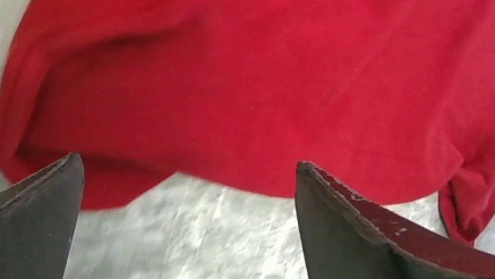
Question: So is the red cloth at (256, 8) left of the fingers, or right of them?
Answer: Right.

Question: How far must I push the gripper forward so the fingertips line up with the red cloth (inches)?
Answer: 5.7 inches.

